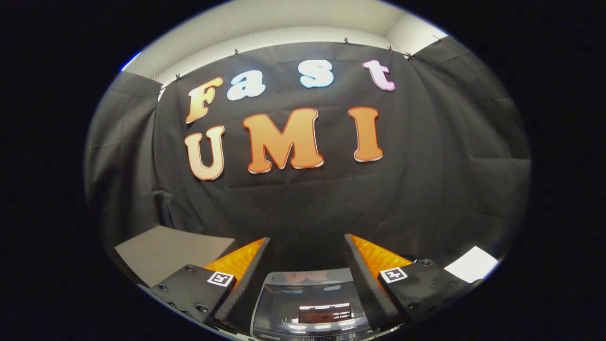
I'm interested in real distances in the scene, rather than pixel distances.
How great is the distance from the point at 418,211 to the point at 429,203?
10.9 cm

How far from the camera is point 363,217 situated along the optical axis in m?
0.784

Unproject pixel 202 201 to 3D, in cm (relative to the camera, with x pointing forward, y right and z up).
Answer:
(79.8, -64.9, -17.6)

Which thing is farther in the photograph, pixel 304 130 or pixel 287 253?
pixel 287 253

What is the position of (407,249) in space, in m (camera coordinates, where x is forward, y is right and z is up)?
(0.849, 0.752, -0.623)

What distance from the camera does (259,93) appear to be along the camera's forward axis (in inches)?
28.43

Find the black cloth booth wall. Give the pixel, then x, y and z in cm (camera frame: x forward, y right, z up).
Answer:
(307,199), at (75.6, 0.3, -12.5)

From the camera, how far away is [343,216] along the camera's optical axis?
0.774 meters

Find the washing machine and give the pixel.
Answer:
(307,303)

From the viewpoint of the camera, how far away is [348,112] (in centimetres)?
71.2

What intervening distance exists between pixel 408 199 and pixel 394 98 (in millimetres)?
709

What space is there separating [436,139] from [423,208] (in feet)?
1.749

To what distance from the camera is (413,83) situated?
27.81 inches

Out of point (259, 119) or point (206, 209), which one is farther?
point (206, 209)

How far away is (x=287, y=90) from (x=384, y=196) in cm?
85.0

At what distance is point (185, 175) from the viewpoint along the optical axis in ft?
2.554

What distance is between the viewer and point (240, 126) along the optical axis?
72.2 cm

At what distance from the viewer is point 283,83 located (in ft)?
2.342
